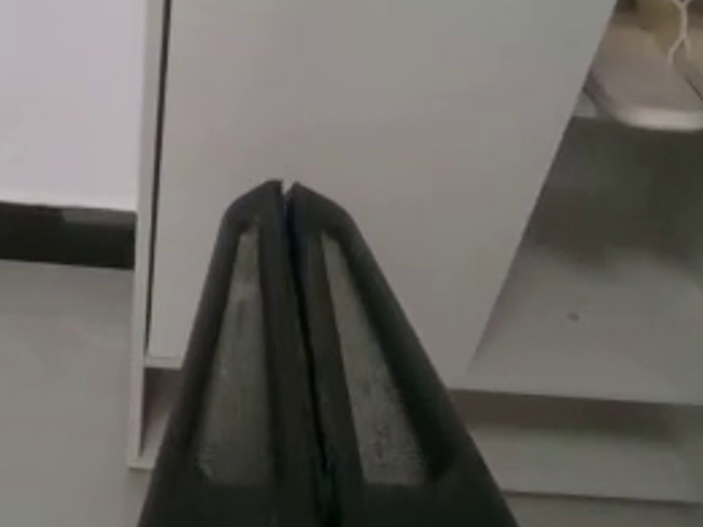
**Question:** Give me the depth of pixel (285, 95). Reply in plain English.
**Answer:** Pixel (285, 95) sits about 566 mm away.

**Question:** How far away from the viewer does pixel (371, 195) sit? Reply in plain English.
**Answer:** Its depth is about 624 mm.

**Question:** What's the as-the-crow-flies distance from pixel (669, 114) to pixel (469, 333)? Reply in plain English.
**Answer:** approx 219 mm

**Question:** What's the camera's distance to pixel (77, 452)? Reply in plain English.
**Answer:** 794 mm, roughly.

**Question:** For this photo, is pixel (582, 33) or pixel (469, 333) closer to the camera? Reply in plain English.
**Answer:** Pixel (582, 33).

